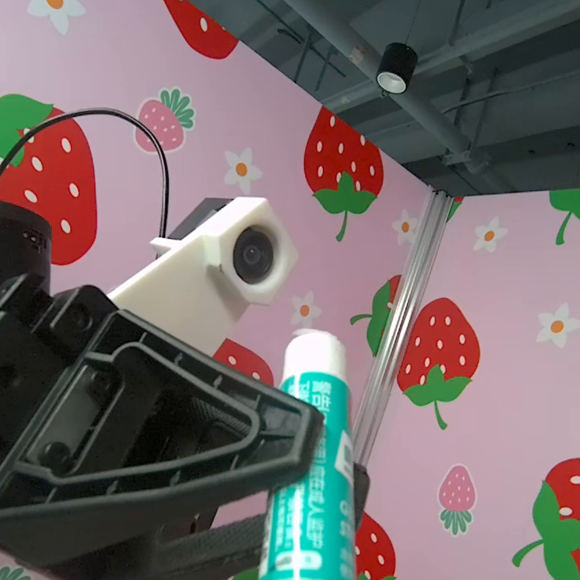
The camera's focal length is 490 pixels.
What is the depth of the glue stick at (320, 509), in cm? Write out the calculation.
True span ≈ 1.8 cm
Edges: (268, 509), (353, 509)
Apparent span = 353 - 268 = 85 px
Distance = focal length × true span / apparent span = 490 × 1.8 / 85 = 10.4 cm
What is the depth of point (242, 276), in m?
0.191
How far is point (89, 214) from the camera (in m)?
0.599
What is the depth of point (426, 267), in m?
0.887
